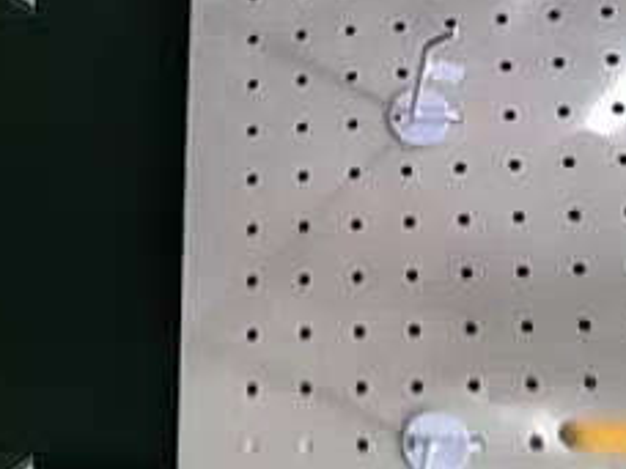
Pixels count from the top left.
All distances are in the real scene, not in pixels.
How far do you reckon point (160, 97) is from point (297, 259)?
roughly 14.3 cm
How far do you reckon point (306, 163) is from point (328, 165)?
roughly 1.3 cm
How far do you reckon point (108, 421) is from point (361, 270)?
roughly 16.9 cm
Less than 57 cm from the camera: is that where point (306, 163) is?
yep
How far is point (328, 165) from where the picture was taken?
roughly 33.2 cm
